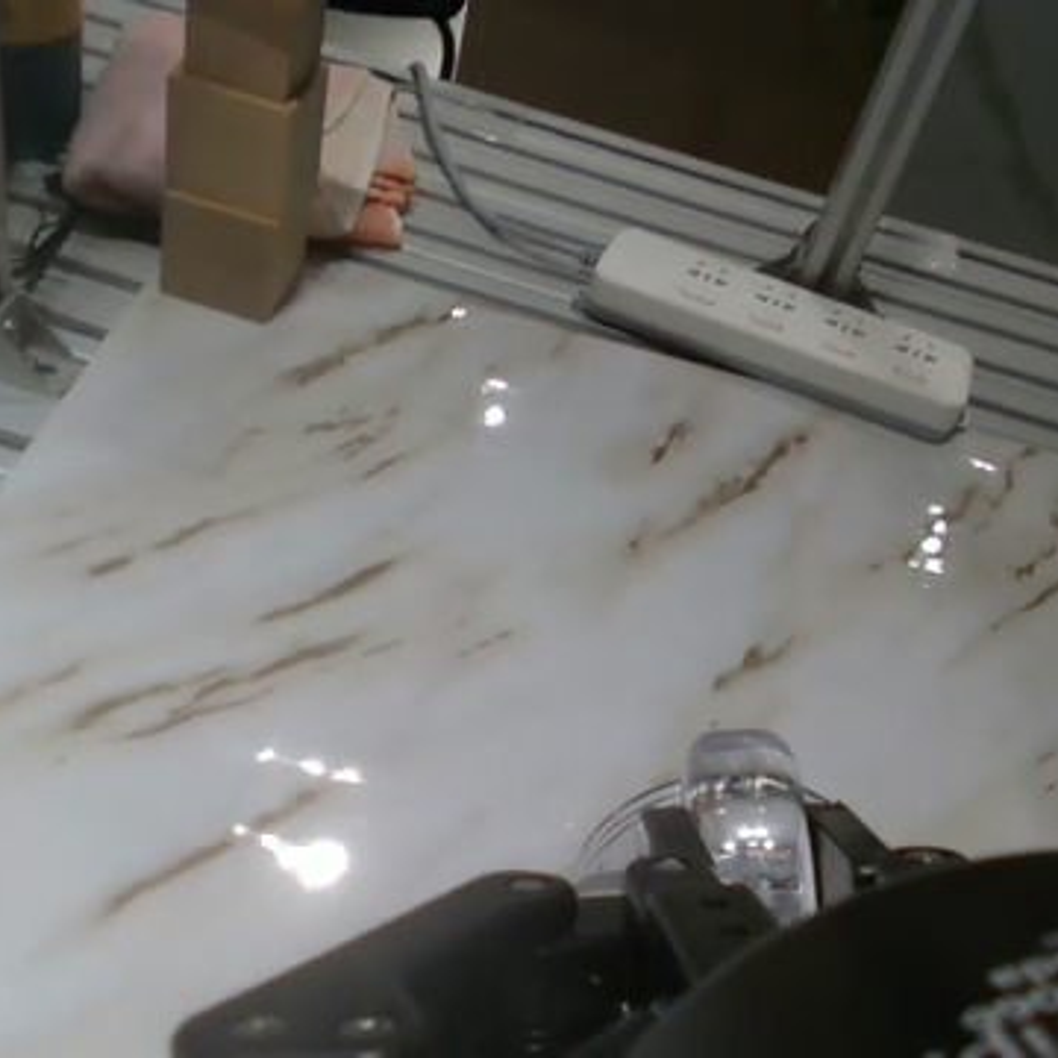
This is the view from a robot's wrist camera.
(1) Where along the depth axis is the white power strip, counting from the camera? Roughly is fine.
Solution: 754 millimetres
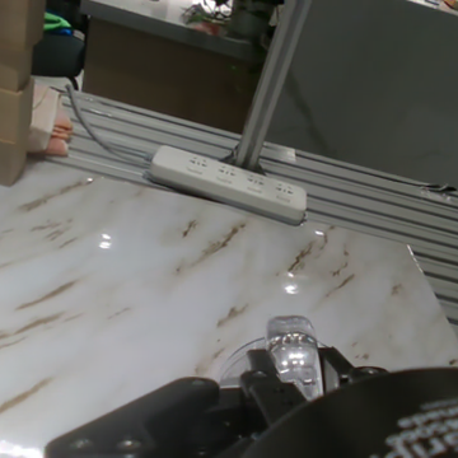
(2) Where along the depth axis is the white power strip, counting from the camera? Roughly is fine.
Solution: 784 millimetres
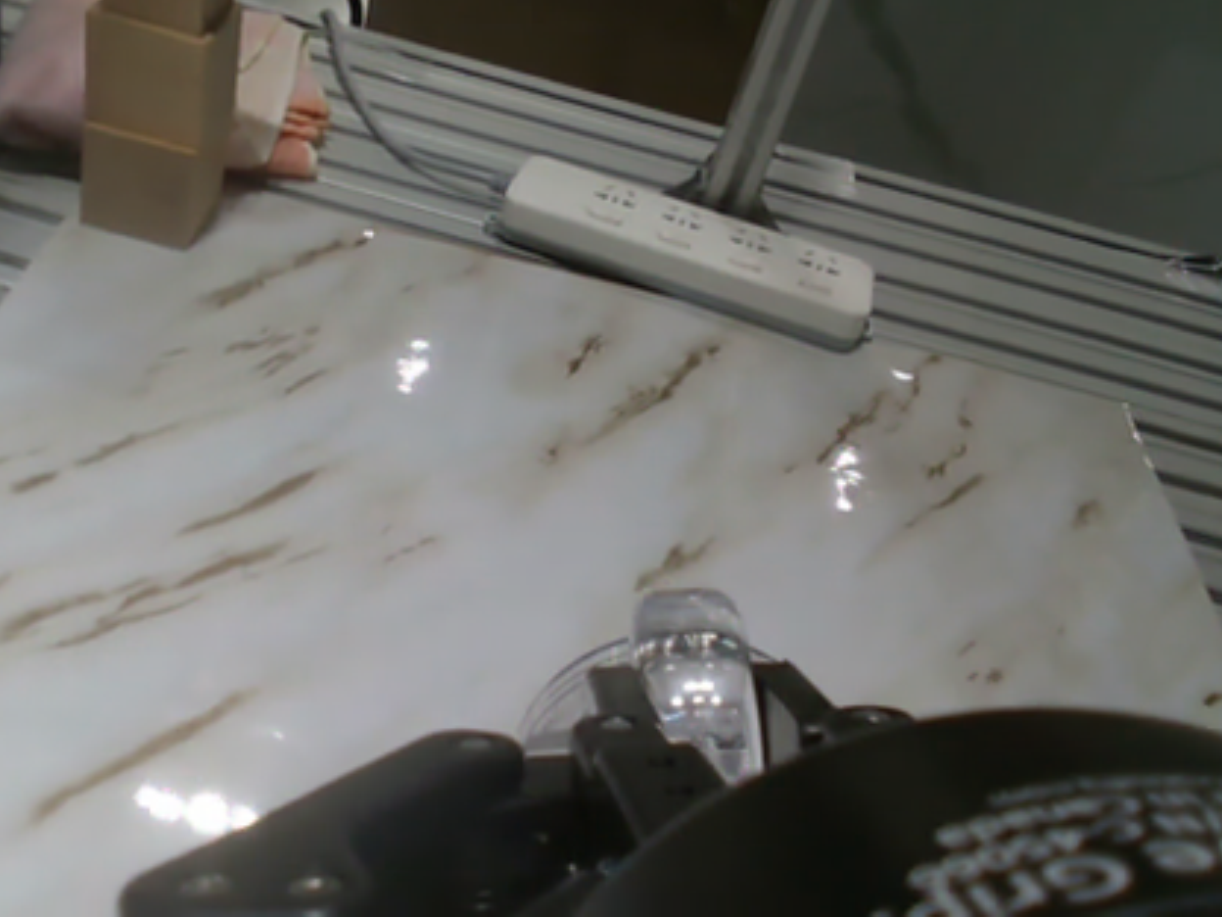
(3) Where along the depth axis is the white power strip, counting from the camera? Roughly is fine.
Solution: 775 millimetres
